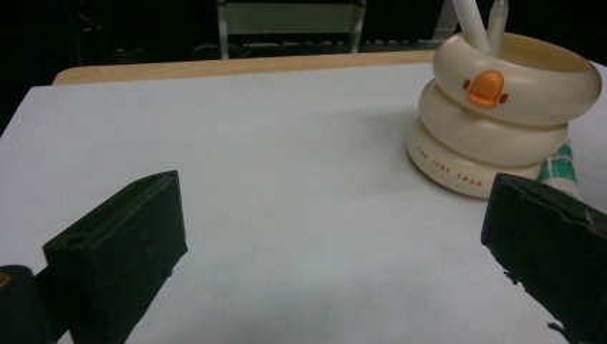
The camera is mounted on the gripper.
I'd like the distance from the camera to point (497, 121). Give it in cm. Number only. 19.7
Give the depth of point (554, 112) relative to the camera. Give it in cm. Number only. 18.2
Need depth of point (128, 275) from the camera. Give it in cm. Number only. 6.3
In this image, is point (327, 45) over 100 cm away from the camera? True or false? True.
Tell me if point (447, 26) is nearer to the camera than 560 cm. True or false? True.
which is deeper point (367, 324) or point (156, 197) point (367, 324)
